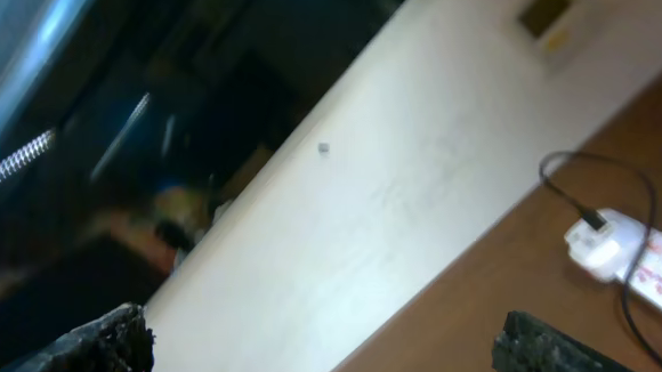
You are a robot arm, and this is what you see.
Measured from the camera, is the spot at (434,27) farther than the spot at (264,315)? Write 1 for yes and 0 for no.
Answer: 0
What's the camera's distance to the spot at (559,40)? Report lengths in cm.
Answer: 60.1
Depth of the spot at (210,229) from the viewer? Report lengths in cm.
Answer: 74.0
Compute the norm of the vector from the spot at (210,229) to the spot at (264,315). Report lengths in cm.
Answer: 20.7
